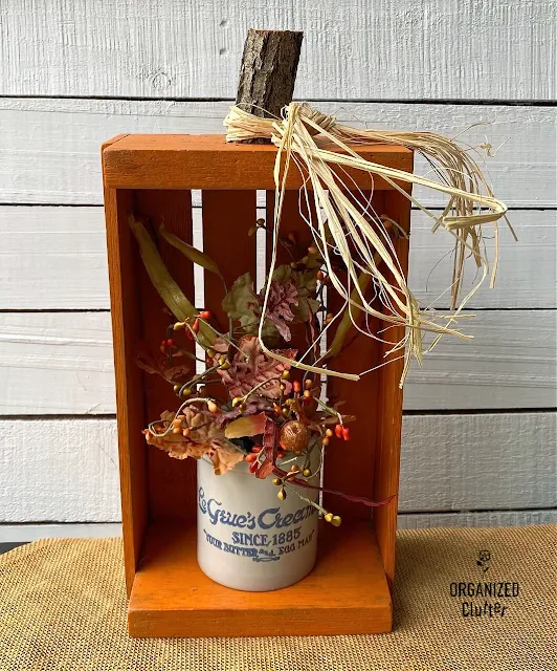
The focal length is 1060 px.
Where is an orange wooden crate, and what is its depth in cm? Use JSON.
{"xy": [145, 399], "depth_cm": 101.1}
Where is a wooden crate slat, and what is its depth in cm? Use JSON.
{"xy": [156, 322], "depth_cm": 98.9}
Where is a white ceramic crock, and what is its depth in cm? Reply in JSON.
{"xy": [252, 531], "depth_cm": 92.0}
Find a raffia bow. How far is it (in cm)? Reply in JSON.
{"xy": [369, 226], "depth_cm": 79.8}
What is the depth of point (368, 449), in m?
1.032
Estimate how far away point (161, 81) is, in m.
1.040
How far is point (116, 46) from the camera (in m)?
1.030
